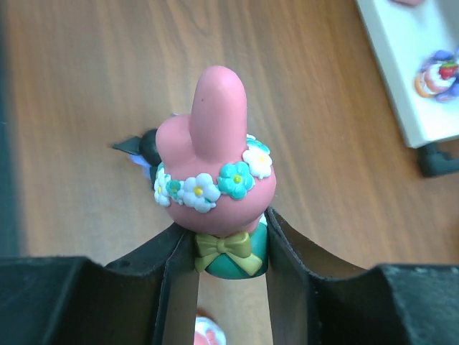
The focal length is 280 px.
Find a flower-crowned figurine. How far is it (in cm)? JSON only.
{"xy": [214, 177], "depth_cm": 8.8}
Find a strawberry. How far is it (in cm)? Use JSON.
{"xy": [448, 68], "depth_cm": 24.9}
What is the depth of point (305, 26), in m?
0.304
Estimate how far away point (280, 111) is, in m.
0.279
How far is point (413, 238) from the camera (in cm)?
27.4
